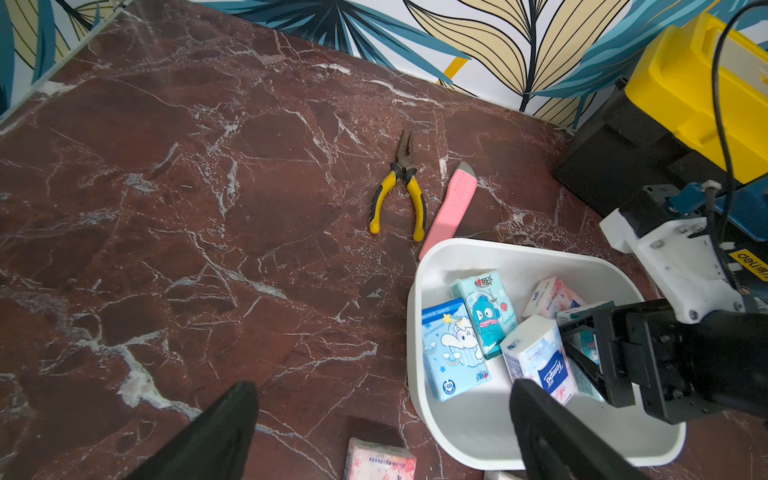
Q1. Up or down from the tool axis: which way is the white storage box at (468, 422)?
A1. You'd move down.

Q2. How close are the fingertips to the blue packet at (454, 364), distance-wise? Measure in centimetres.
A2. 16 centimetres in a straight line.

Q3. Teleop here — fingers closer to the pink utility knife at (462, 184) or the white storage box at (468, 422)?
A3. Pretty sure it's the white storage box.

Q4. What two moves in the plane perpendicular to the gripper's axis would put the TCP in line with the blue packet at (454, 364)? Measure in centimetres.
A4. You'd move 6 centimetres to the right and 11 centimetres down.

